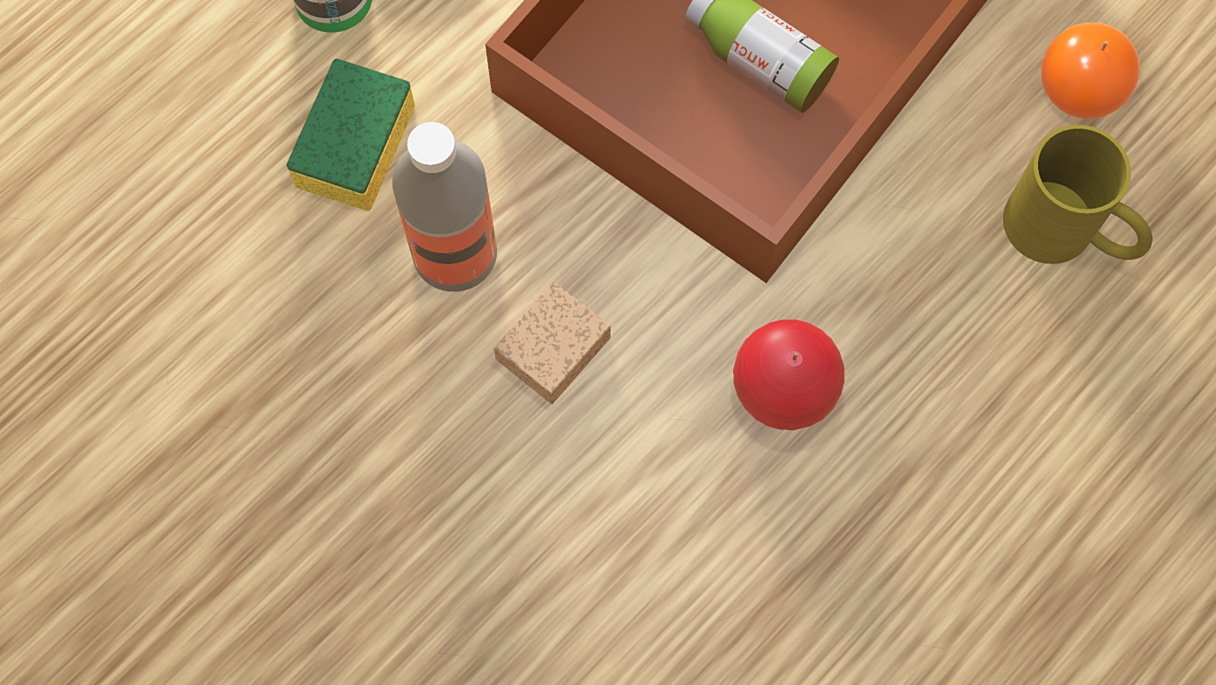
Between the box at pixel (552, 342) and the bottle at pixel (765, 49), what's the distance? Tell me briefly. Estimated: 0.27 metres.
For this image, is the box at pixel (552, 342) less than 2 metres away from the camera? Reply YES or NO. YES.
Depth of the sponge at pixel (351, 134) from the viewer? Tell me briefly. Looks like 1.24 metres.
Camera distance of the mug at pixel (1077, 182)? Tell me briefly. Estimated at 1.25 metres.
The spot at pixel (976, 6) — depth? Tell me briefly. Roughly 1.29 metres from the viewpoint.
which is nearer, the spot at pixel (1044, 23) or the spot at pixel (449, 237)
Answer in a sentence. The nearer one is the spot at pixel (449, 237).
